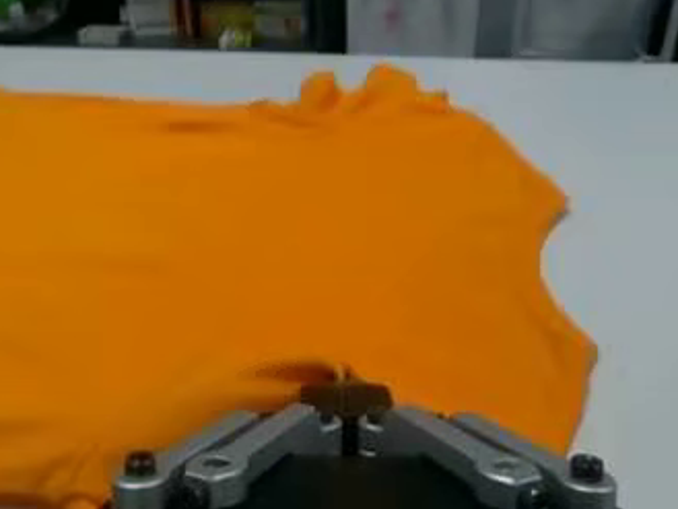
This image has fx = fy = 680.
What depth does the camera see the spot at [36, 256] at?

16.7in

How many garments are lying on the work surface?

One garment

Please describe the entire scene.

An orange garment lies across a pale tabletop and extends beyond the left edge of the view. A metallic gripper with linked arms reaches in from the bottom, with its jaws at the fabric. Assorted items, partly blurred, are visible in the background beyond the table.

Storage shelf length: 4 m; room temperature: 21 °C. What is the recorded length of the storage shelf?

The recorded length of the storage shelf is 4 m.

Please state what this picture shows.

The picture shows a robotic gripper positioned at an orange garment that is spread out on a pale surface.

